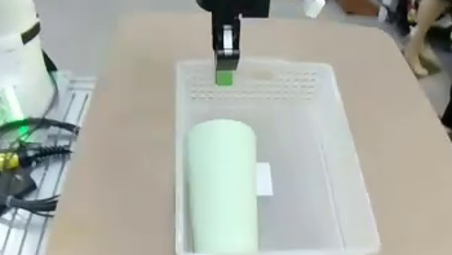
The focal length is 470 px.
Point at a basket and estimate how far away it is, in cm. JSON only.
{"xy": [348, 190], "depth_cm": 55.9}
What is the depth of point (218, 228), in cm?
46.8
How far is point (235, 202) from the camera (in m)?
0.48
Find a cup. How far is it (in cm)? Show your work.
Position in the image: (222, 184)
Opposite edges: (189, 187), (256, 186)
Apparent size = √((256 - 189)² + (187 - 186)²) = 67 px
True size ≈ 7.2 cm
Distance from the camera = focal length × true size / apparent size = 470 × 7.2 / 67 = 50.5 cm
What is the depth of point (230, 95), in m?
0.67
